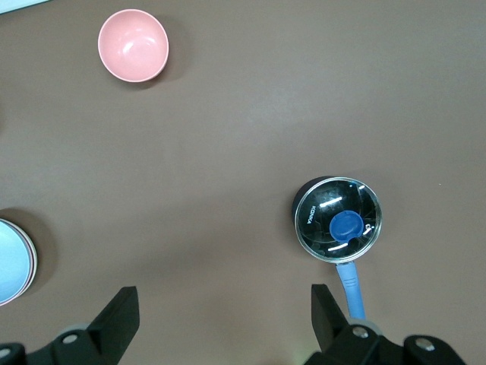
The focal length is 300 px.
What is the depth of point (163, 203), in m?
0.657
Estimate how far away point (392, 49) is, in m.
0.616
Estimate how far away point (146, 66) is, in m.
0.610
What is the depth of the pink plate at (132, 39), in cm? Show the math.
Actual size ≈ 13.6 cm
Opposite edges: (98, 45), (168, 45)
Apparent size = 168 - 98 = 70 px
Depth = focal length · actual size / apparent size = 300 · 13.6 / 70 = 58.3 cm
